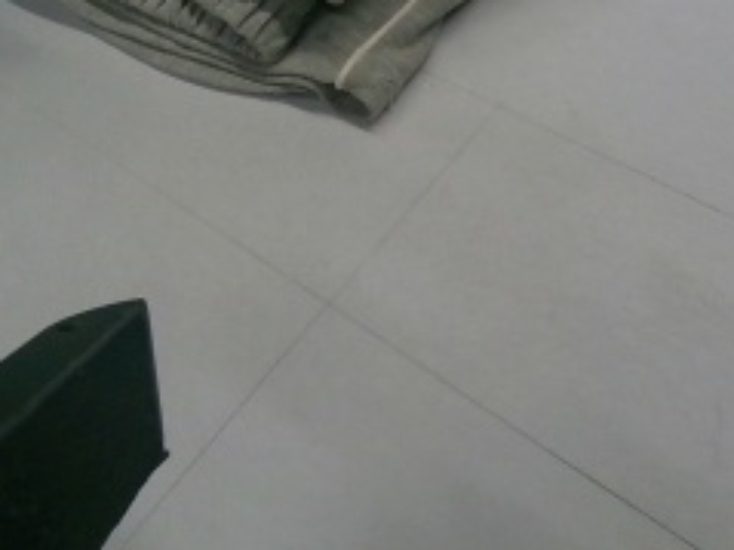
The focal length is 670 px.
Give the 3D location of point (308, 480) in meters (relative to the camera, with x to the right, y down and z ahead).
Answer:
(-0.015, 0.054, 0.177)

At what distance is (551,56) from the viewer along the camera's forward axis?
0.779ft

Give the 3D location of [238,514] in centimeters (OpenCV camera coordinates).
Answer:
(-3.3, 6.2, 17.5)

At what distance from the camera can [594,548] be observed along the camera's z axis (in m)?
0.158

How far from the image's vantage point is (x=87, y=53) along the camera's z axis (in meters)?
0.271

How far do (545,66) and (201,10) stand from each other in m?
0.127

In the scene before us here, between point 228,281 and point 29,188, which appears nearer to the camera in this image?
point 228,281

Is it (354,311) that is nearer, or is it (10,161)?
(354,311)

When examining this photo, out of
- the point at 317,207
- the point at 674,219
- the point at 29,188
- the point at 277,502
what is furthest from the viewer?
the point at 29,188

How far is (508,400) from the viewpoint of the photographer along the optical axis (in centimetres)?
17.9

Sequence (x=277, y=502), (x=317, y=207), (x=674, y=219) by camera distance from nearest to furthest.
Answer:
(x=277, y=502) → (x=674, y=219) → (x=317, y=207)

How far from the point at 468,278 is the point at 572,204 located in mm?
42

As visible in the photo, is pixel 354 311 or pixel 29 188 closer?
pixel 354 311

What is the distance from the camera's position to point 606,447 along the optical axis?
6.64 inches

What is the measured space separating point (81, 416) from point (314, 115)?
0.180m

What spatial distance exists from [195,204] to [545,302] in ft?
0.390

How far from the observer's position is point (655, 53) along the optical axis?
231mm

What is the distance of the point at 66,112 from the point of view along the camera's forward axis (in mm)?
257

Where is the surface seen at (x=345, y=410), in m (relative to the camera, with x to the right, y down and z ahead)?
(-0.006, 0.037, 0.185)

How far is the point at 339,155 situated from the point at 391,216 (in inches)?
1.25

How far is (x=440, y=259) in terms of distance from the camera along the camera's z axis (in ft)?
0.666

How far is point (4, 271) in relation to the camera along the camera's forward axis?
225mm

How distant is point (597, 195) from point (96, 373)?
17.0 cm
